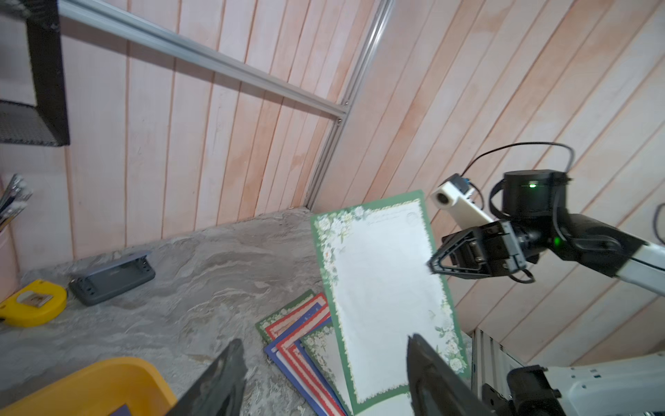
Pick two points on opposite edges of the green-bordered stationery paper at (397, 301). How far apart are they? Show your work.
Physical size ≈ 16.1 cm
Opposite edges: (331, 318), (448, 289)
Size in the image = √((448 - 331)² + (318 - 289)²) = 121 px
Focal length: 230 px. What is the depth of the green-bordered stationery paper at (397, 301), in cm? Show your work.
Depth = focal length · physical size / size in the image = 230 · 16.1 / 121 = 30.6 cm
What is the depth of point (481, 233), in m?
0.323
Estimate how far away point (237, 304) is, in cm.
46.1
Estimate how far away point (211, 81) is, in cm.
46.5
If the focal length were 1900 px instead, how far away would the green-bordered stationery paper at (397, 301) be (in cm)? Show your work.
Depth = focal length · physical size / size in the image = 1900 · 16.1 / 121 = 252.8 cm
